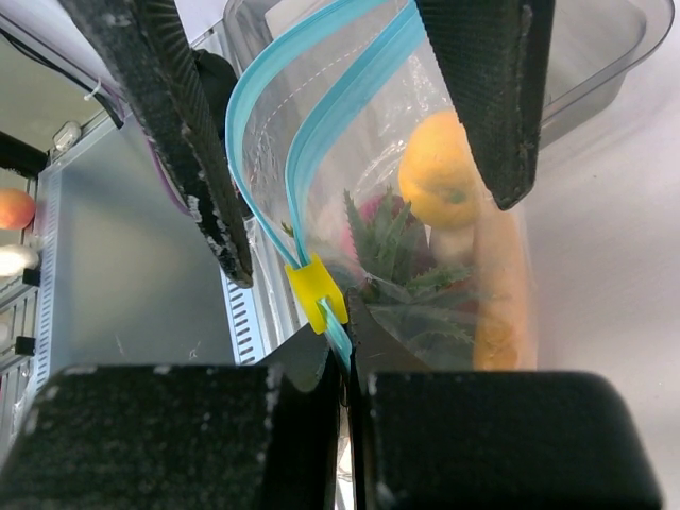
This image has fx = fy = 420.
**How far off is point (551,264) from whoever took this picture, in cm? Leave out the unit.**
33.7

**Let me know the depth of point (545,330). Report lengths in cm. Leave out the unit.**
32.3

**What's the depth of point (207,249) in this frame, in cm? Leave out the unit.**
52.7

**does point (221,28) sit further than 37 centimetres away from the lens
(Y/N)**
Y.

